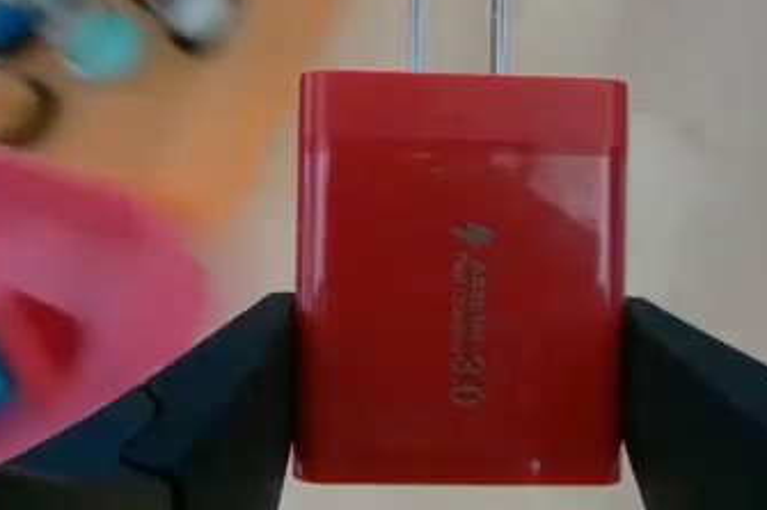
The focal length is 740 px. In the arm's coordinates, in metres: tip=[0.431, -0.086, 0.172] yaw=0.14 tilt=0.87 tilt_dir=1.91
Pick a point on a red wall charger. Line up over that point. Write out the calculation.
Red wall charger: pixel (461, 275)
Spot straight below the gripper: (450, 328)
Gap right in the picture ~ 0.003 m
Gap up in the picture ~ 0.003 m
Picture right, in the arm's axes = (cos(yaw), sin(yaw)) = (cos(0.14), sin(0.14)) = (0.990, 0.140)
Picture up, in the arm's axes = (-sin(yaw), cos(yaw)) = (-0.140, 0.990)
Move = gap right * picture right + gap up * picture up = 0.003 * (0.990, 0.140) + 0.003 * (-0.140, 0.990) = (0.003, 0.003) m
Target = tip + move = (0.431, -0.086) + (0.003, 0.003) = (0.434, -0.083) m
Length of the move = sqrt(0.003**2 + 0.003**2) = 0.004 m
Lined up already (within 0.02 m)? 0.004 < 0.02, so yes
